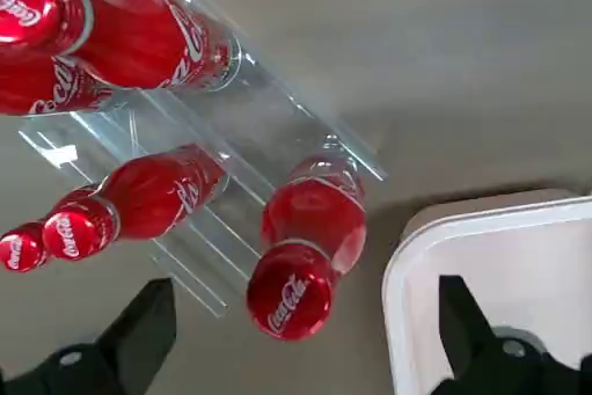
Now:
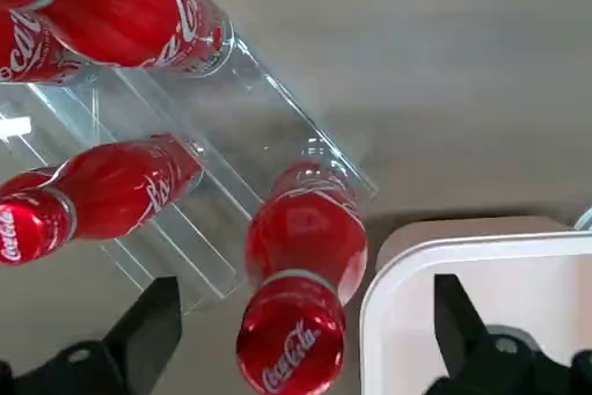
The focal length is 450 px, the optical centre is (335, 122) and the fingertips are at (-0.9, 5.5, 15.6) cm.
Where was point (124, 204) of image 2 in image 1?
[159, 207]
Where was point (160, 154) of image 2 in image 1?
[187, 162]
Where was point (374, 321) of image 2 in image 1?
[395, 290]
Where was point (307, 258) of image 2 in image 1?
[306, 231]
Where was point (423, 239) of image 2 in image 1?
[439, 217]
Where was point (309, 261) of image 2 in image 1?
[307, 233]
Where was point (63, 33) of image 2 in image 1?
[93, 68]
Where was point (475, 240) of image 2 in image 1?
[484, 213]
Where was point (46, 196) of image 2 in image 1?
[94, 203]
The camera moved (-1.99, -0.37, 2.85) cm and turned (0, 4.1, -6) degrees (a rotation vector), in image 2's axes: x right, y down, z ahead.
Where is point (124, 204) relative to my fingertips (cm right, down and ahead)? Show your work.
Match in image 1: (159, 207)
Lens distortion: small
Corrected for the turn = (159, 207) rotated by (0, -4.1, 6) degrees = (112, 189)
Disparity in y = 189 − 204 = -15 px
Pixels from centre = 189 − 122 = 67 px
Depth = (focal length × move down − pixels from centre × move ahead) ÷ disparity = (450 × (-0.37) − 67 × 2.85) ÷ (-15) = (-166.5 − 190.95) ÷ (-15) = -357.45 ÷ (-15) = 23.8 cm
Right of the camera = (x − centre x) × depth ÷ focal length = (124 − 335) × 23.8 ÷ 450 = -11.2 cm
Down from the camera = (y − centre y) × depth ÷ focal length = (204 − 122) × 23.8 ÷ 450 = 4.3 cm
Offset = (right, down, depth) − fingertips = (-11.2, 4.3, 23.8) − (-0.9, 5.5, 15.6) = (-10.3, -1.2, 8.2) cm
Between the fingers? no
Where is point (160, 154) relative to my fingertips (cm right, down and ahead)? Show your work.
Match in image 1: (187, 162)
Lens distortion: small
Corrected for the turn = (187, 162) rotated by (0, -4.1, 6) degrees = (147, 145)
Disparity in x = 147 − 160 = -13 px
Pixels from centre = 147 − 335 = -188 px
Depth = (focal length × move right − pixels from centre × move ahead) ÷ disparity = (450 × (-1.99) − (-188) × 2.85) ÷ (-13) = (-895.5 − (-535.8)) ÷ (-13) = -359.7 ÷ (-13) = 27.7 cm
Right of the camera = (x − centre x) × depth ÷ focal length = (160 − 335) × 27.7 ÷ 450 = -10.8 cm
Down from the camera = (y − centre y) × depth ÷ focal length = (154 − 122) × 27.7 ÷ 450 = 2.0 cm
Offset = (right, down, depth) − fingertips = (-10.8, 2.0, 27.7) − (-0.9, 5.5, 15.6) = (-9.9, -3.5, 12.1) cm
Between the fingers? no
